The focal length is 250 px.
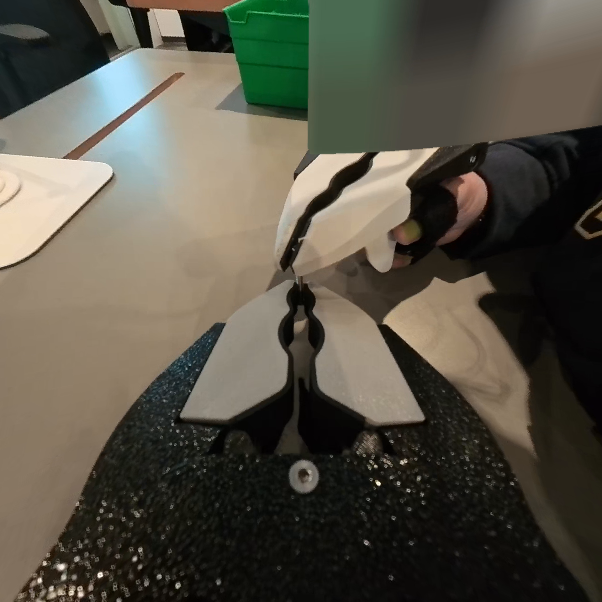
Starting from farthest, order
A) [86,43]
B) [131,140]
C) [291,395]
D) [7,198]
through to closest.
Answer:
[86,43], [131,140], [7,198], [291,395]

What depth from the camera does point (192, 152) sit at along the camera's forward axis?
1.069 feet

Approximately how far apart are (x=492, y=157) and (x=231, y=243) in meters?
0.216

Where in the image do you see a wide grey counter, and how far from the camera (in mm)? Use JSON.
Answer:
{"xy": [137, 228], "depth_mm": 242}

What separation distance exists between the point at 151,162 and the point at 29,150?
166 mm

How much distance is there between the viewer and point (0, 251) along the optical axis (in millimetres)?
218

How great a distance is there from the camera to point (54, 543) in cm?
11.7

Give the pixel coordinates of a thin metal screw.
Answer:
(300, 281)

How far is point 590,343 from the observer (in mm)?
153

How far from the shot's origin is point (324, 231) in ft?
0.336

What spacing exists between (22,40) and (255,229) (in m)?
0.733

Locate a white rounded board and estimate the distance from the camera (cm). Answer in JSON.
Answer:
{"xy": [49, 202], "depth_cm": 25.7}

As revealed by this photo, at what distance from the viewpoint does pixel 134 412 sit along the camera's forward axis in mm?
65

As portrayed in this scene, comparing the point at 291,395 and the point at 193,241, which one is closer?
the point at 291,395

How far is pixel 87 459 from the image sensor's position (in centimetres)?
13.6

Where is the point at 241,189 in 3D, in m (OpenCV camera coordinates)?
(-0.066, -0.123, 0.280)

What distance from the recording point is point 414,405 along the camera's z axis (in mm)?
68

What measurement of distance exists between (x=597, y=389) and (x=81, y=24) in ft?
4.973

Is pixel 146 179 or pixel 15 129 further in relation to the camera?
pixel 15 129

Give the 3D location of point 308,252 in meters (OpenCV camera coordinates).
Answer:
(0.003, -0.020, 0.104)
